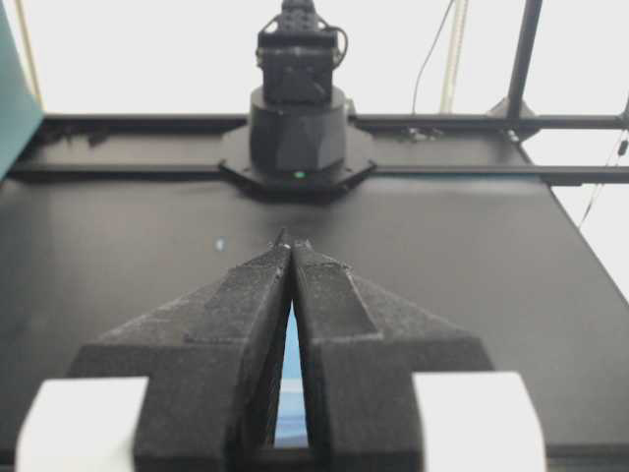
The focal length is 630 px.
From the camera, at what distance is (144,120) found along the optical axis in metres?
0.844

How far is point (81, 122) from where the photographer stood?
0.843 meters

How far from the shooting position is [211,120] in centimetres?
84.7

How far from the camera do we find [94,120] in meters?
0.843
